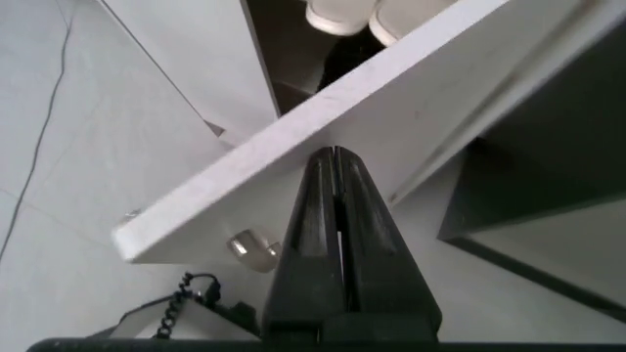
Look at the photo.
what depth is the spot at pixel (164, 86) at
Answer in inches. 43.9 inches
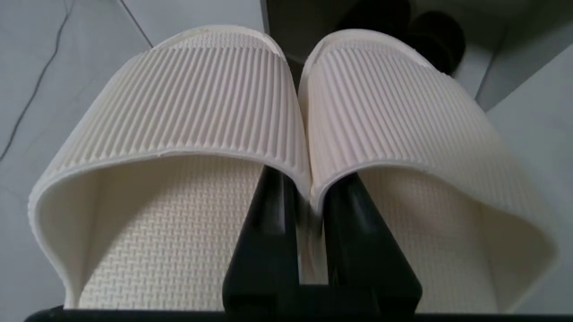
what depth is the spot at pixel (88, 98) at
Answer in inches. 35.1 inches
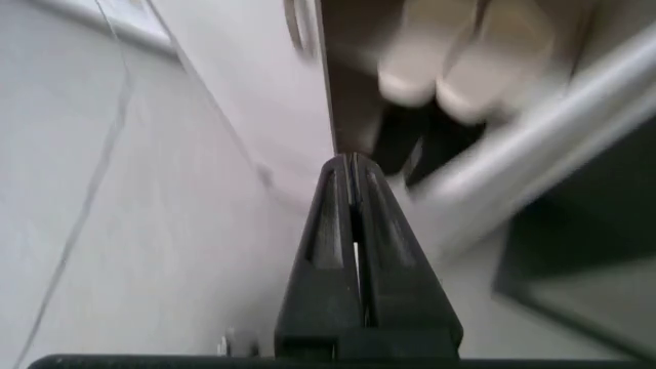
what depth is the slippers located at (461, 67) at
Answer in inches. 16.1 inches
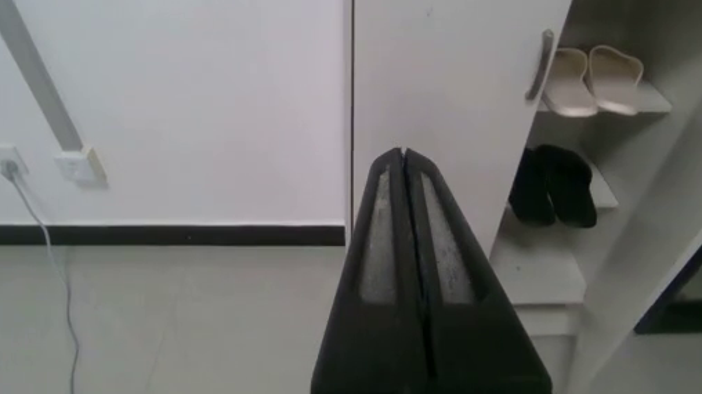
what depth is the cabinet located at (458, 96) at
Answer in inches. 20.4 inches
